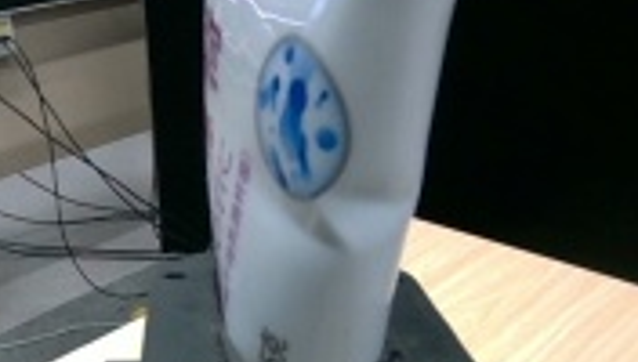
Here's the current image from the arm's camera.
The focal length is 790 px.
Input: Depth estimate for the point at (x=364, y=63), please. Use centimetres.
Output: approx. 6.4 cm
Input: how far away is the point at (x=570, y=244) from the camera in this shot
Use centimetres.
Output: approx. 119.9 cm
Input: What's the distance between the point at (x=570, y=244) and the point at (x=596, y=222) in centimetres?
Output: approx. 5.6 cm
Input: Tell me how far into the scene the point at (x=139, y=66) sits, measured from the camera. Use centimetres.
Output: approx. 185.0 cm
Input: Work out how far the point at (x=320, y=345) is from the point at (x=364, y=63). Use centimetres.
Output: approx. 2.8 cm
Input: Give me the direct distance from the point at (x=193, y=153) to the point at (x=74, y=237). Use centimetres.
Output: approx. 66.9 cm
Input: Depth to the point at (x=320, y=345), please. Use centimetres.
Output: approx. 7.5 cm
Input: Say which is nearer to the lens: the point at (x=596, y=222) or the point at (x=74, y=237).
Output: the point at (x=596, y=222)
